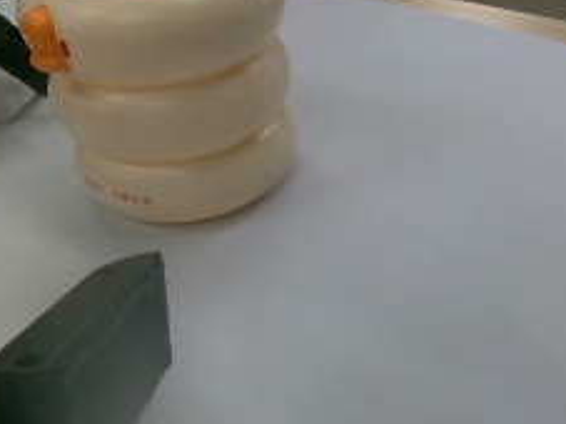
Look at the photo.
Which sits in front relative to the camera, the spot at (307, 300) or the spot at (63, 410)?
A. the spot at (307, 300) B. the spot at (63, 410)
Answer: B
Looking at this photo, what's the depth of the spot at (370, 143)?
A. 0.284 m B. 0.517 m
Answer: A
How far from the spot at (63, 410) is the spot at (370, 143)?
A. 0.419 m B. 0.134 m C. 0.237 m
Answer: C
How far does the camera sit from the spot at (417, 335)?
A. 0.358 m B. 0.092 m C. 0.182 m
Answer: C
